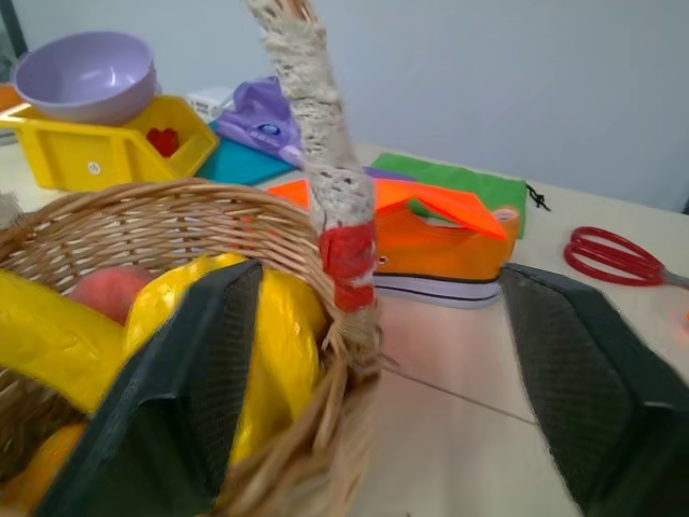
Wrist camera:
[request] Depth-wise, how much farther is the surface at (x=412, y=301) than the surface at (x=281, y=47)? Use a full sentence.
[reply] Relative to the surface at (x=281, y=47), the surface at (x=412, y=301) is further back by 0.234 m.
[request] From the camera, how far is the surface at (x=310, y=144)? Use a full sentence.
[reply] The image puts the surface at (x=310, y=144) at a depth of 0.112 m.
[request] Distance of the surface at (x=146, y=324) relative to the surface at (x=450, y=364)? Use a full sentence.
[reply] Taking depth into account, the surface at (x=450, y=364) and the surface at (x=146, y=324) are 0.192 m apart.
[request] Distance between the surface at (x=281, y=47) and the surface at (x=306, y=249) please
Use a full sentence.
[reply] Between the surface at (x=281, y=47) and the surface at (x=306, y=249), the distance is 0.151 m.
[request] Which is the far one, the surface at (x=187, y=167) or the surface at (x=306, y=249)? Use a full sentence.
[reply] Of the surface at (x=187, y=167) and the surface at (x=306, y=249), the one sitting further away is the surface at (x=187, y=167).
